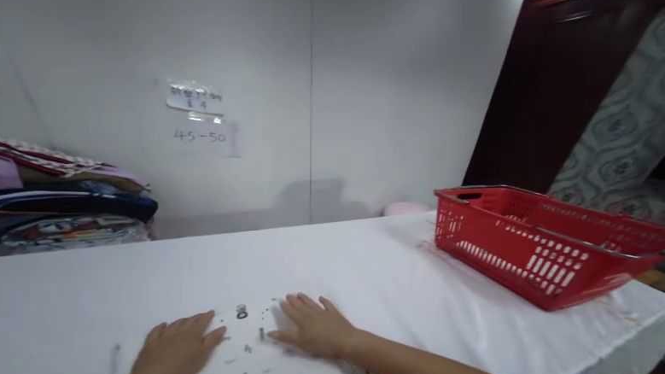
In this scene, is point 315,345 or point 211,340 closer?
point 315,345

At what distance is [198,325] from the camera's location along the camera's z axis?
15.54 inches

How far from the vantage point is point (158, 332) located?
37.7 cm

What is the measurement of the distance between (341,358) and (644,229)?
31.27 inches

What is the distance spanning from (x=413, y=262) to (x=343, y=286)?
0.249m

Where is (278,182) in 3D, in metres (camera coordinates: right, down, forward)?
(-0.287, -0.023, 1.479)

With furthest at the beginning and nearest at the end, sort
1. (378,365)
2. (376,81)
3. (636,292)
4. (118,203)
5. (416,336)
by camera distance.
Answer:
(376,81) → (118,203) → (636,292) → (416,336) → (378,365)

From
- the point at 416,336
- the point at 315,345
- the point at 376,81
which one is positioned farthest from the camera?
the point at 376,81

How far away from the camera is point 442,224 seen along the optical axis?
0.791 m

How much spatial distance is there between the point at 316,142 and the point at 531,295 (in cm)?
132.2

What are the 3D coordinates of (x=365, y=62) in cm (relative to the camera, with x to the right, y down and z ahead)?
(17.5, -81.8, 155.9)

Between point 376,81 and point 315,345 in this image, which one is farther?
point 376,81

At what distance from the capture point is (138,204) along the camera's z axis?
3.056 ft

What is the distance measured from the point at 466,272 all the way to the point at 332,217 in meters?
1.217

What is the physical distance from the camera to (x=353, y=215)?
185.3 centimetres

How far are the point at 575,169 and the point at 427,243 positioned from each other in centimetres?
196.8

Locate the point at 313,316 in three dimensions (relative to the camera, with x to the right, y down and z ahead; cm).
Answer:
(-3.3, 28.1, 38.9)

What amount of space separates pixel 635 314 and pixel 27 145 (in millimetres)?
1758

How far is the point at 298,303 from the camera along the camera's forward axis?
16.89 inches

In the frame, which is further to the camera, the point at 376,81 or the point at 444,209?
the point at 376,81

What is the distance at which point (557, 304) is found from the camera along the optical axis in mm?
495

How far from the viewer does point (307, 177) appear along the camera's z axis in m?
1.587

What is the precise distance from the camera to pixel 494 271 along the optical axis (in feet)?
2.049
